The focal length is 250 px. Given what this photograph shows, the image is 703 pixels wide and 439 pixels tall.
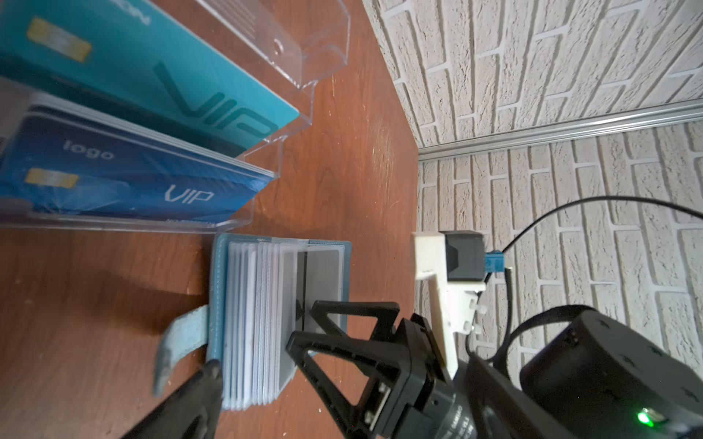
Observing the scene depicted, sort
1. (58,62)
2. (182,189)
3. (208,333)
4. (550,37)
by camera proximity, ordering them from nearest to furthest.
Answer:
(58,62), (182,189), (208,333), (550,37)

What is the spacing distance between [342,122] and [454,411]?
305 millimetres

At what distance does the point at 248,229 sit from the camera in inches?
7.40

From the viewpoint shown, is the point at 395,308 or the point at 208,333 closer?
the point at 208,333

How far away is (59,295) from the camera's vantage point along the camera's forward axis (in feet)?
0.337

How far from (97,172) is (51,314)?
61 mm

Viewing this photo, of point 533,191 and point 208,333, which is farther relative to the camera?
point 533,191

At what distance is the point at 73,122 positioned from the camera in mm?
71

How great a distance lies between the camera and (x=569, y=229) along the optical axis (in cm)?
59.3

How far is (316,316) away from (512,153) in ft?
2.395

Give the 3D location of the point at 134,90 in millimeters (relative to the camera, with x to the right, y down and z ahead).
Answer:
(-75, -46, 88)

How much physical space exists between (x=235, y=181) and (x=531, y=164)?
0.784 m

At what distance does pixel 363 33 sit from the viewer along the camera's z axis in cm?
40.3

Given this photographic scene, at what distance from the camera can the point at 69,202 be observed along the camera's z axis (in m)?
0.094

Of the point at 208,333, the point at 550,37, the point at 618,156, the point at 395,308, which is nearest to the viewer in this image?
the point at 208,333

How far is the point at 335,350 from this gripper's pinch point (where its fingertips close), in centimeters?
7.3

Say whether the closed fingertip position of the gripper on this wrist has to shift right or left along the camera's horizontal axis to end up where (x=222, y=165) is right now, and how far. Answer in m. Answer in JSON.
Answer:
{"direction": "left", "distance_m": 0.055}

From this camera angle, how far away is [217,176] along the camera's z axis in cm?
11.7

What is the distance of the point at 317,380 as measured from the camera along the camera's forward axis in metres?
0.167

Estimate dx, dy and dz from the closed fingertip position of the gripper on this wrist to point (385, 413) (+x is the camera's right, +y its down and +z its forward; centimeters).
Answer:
(2.5, 5.1, 5.2)

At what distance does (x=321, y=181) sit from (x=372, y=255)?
175 millimetres

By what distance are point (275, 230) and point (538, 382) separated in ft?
0.687

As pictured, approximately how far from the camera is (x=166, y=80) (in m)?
0.089

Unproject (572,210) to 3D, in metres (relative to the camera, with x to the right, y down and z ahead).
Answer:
(0.552, -0.040, 0.599)

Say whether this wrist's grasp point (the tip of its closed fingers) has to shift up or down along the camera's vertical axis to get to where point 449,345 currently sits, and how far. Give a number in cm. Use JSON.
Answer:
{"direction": "down", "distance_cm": 2.1}

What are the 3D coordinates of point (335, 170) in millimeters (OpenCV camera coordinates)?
(-11, -67, 309)

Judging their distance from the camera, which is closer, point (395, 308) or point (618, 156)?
point (395, 308)
